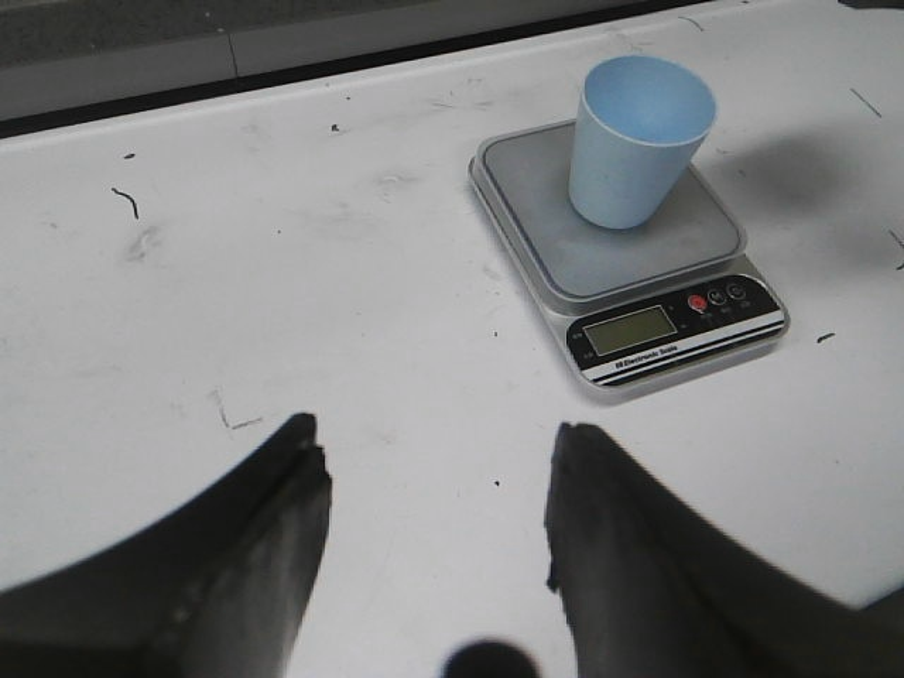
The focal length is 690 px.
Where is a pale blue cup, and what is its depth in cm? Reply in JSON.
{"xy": [644, 112], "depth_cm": 42.4}
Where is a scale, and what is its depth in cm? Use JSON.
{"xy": [654, 304], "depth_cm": 42.9}
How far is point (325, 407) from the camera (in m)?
0.40
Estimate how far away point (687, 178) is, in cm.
47.3
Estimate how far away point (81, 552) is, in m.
0.35
